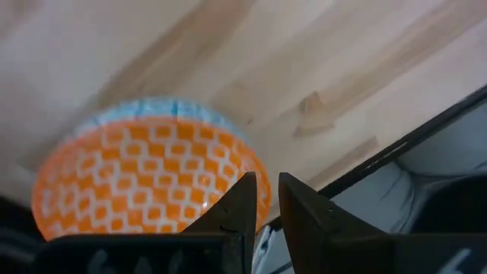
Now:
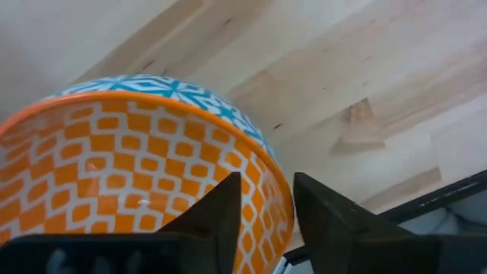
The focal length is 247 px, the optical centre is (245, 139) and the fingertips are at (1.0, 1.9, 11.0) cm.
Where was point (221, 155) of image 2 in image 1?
[209, 151]
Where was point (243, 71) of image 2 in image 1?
[218, 83]
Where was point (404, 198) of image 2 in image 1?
[355, 162]
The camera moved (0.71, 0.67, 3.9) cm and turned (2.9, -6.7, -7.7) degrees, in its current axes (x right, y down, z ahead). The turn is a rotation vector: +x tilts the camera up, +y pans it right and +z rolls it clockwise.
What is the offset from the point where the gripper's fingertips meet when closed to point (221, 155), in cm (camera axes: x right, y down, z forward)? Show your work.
In image 1: (209, 151)
Lens distortion: small
Corrected for the turn = (209, 151) rotated by (-2.9, 6.7, 7.7) degrees = (236, 160)
Shift in x = 236 − 221 = 15 px
Pixels from centre = 236 − 245 = -9 px
Depth = (focal length × move right − pixels from centre × move ahead) / shift = (247 × 0.71 − (-9) × 3.9) / 15 = (175.37 − (-35.1)) / 15 = 210.47 / 15 = 14.0 cm
Right of the camera = (x − centre x) × depth / focal length = (221 − 245) × 14.0 / 247 = -1.4 cm
Down from the camera = (y − centre y) × depth / focal length = (155 − 139) × 14.0 / 247 = 0.9 cm
Offset = (right, down, depth) − fingertips = (-1.4, 0.9, 14.0) − (1.0, 1.9, 11.0) = (-2.4, -1.0, 3.0) cm
Between the fingers? no
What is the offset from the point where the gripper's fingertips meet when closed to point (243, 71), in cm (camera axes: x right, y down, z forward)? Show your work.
In image 1: (218, 83)
Lens distortion: small
Corrected for the turn = (218, 83) rotated by (-2.9, 6.7, 7.7) degrees = (254, 95)
Shift in y = 95 − 71 = 24 px
Pixels from centre = 95 − 139 = -44 px
Depth = (focal length × move down − pixels from centre × move ahead) / shift = (247 × 0.67 − (-44) × 3.9) / 24 = (165.49 − (-171.6)) / 24 = 337.09 / 24 = 14.0 cm
Right of the camera = (x − centre x) × depth / focal length = (243 − 245) × 14.0 / 247 = -0.1 cm
Down from the camera = (y − centre y) × depth / focal length = (71 − 139) × 14.0 / 247 = -3.9 cm
Offset = (right, down, depth) − fingertips = (-0.1, -3.9, 14.0) − (1.0, 1.9, 11.0) = (-1.1, -5.8, 3.0) cm
Between the fingers? no
